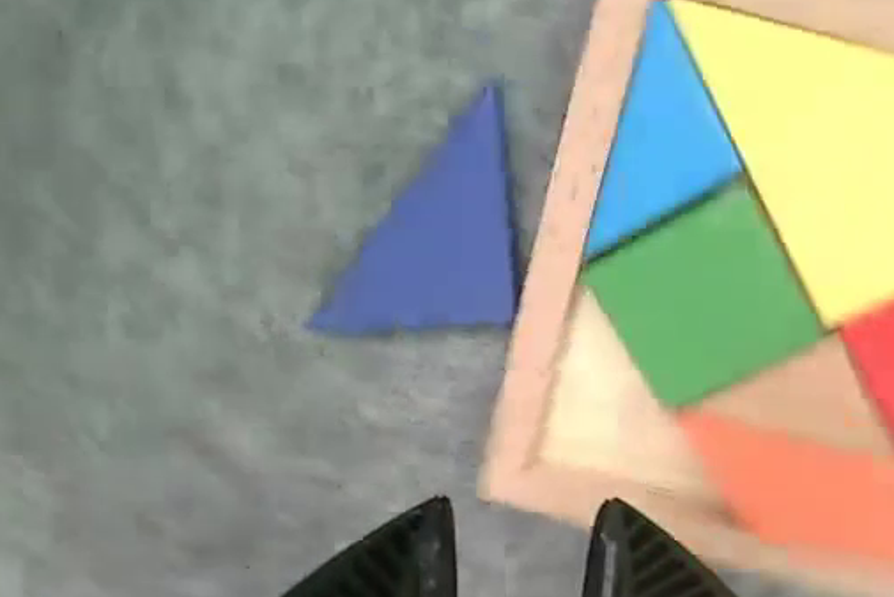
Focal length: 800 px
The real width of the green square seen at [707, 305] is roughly 3.5 centimeters.
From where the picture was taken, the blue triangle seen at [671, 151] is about 15.1 centimeters away.
